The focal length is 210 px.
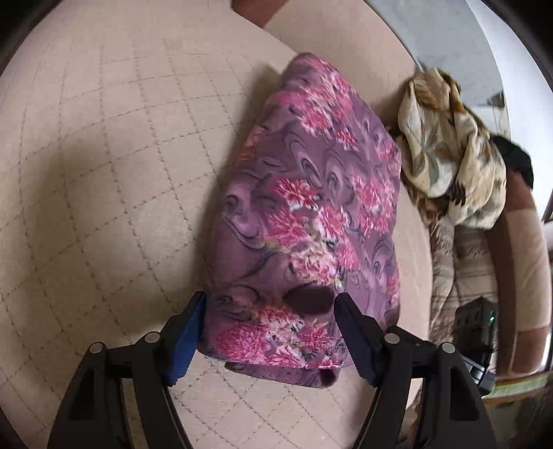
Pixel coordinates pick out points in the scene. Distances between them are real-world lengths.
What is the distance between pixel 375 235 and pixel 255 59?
26.0 centimetres

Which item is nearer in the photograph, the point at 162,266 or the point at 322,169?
the point at 162,266

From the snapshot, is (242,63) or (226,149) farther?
(242,63)

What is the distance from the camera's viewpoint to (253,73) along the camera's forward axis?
7.65 inches

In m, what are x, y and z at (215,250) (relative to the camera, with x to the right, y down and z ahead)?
(-0.030, 0.007, 0.109)

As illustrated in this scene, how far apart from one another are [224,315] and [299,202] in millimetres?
75

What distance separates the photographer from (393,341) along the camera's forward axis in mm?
65

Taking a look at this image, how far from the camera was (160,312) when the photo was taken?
104 mm

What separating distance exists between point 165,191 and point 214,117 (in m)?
0.080

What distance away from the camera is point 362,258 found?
15.5 centimetres

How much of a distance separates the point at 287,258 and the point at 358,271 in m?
0.067

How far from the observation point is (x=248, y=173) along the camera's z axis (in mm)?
123

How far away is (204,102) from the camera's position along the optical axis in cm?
14.6

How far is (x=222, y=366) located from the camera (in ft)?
0.387

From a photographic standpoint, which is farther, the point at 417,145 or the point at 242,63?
the point at 417,145

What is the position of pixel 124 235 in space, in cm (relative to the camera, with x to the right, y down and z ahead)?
(-8.4, -0.1, 9.8)

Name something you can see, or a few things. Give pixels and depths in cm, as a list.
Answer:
- beige quilted cushion (103, 173): 9.3 cm

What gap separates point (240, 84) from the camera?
0.580ft
